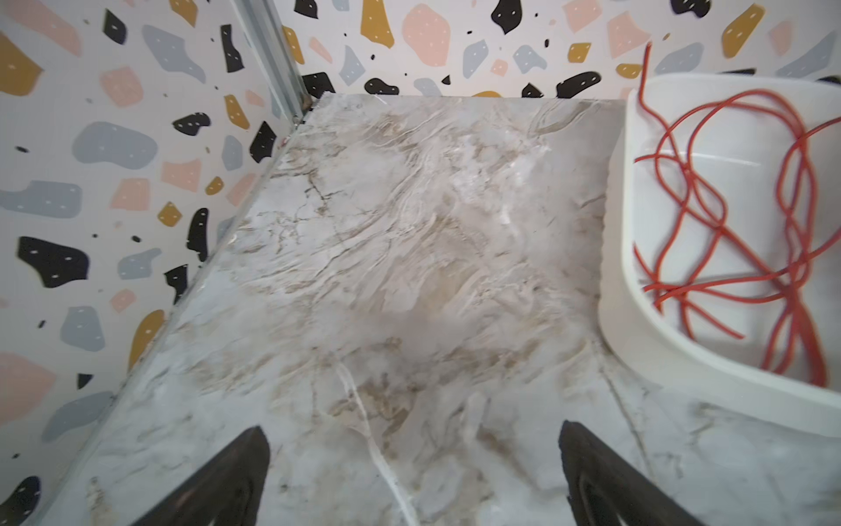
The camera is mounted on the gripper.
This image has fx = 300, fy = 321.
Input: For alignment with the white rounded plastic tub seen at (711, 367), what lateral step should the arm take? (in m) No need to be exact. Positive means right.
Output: +0.13
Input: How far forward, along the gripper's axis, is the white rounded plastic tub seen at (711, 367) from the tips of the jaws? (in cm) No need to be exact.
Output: 4
